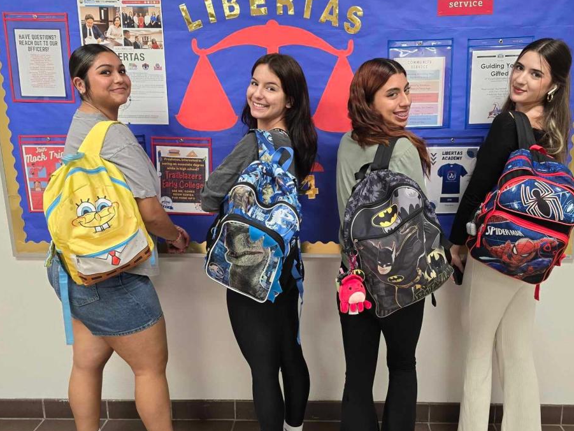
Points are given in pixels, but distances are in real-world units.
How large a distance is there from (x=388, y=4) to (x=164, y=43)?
86cm

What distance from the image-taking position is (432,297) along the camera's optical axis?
67.7 inches

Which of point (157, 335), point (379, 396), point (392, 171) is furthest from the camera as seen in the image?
point (379, 396)

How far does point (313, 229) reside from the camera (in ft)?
6.64

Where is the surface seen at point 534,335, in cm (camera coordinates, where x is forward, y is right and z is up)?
(208, 107, -52)

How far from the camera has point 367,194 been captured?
1503 millimetres

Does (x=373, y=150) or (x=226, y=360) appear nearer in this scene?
(x=373, y=150)

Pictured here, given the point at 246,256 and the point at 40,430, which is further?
the point at 40,430

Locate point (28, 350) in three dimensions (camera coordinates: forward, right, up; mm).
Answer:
(2303, -1156, -606)

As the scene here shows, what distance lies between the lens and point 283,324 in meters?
1.74

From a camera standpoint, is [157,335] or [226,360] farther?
[226,360]

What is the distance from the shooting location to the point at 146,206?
1714 millimetres

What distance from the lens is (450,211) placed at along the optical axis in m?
1.98

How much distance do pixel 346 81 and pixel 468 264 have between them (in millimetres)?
837

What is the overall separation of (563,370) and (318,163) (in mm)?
1411

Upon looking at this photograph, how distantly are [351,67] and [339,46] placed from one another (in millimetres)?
89

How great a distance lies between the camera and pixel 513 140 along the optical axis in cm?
163

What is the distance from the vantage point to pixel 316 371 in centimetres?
218

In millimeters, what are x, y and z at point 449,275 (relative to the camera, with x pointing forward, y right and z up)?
(1526, 510, -187)

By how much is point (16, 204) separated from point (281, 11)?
1.34 m

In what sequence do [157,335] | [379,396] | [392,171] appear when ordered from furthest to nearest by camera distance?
[379,396] > [157,335] > [392,171]

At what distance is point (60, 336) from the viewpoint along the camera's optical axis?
2275mm

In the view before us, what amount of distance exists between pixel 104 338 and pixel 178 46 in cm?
111
